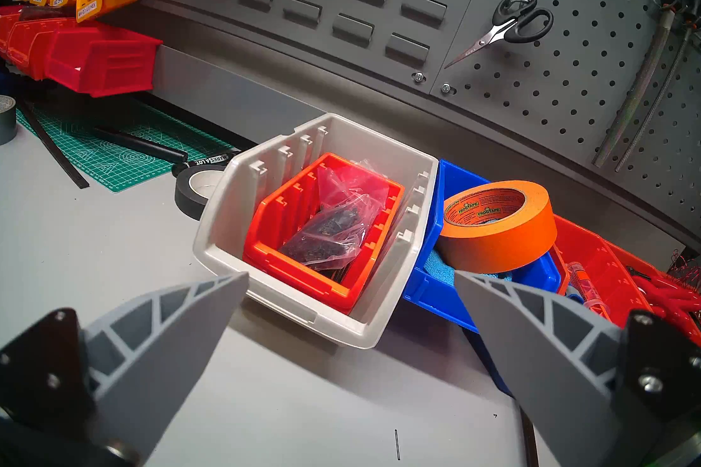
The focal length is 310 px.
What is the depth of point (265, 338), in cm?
26.6
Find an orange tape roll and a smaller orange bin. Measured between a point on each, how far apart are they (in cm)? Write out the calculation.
Orange tape roll: at (499, 224), depth ≈ 24.1 cm
Smaller orange bin: at (280, 216), depth ≈ 25.7 cm
Difference across the image ≈ 17.9 cm
Depth difference = 25.7 − 24.1 = 1.6 cm
Total distance = √(difference across the image² + depth difference²) = √(17.9² + 1.6²) = 18.0 cm
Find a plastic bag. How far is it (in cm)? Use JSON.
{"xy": [353, 194], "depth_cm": 34.5}
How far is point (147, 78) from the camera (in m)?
0.44
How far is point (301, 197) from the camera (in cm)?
29.8
